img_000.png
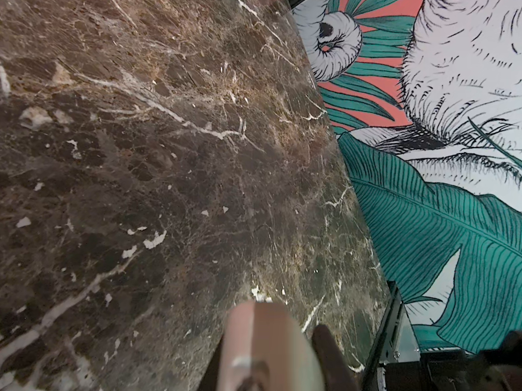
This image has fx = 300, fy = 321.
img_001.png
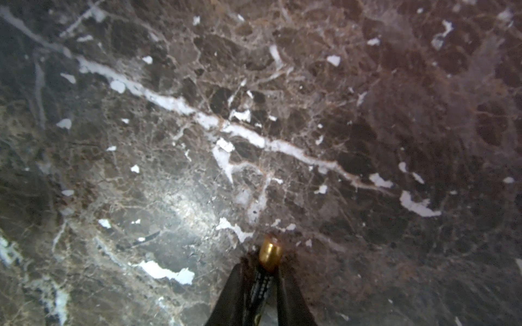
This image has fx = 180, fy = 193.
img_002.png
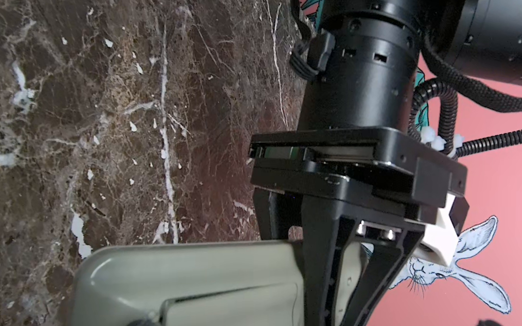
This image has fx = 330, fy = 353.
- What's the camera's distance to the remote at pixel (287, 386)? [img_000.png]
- 0.057 metres
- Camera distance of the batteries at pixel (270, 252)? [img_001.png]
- 0.090 metres
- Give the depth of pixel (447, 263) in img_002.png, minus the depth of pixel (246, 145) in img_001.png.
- 0.103 metres
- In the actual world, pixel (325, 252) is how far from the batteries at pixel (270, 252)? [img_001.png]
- 0.029 metres
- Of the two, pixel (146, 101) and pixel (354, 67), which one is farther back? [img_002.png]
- Pixel (146, 101)
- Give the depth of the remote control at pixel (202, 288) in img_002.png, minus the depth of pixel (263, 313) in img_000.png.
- 0.052 metres
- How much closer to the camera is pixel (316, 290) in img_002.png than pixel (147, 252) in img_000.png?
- 0.083 metres
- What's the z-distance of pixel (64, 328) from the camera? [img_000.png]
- 0.169 metres
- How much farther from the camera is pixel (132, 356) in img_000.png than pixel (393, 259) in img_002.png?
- 0.042 metres
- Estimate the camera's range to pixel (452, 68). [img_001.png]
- 0.087 metres
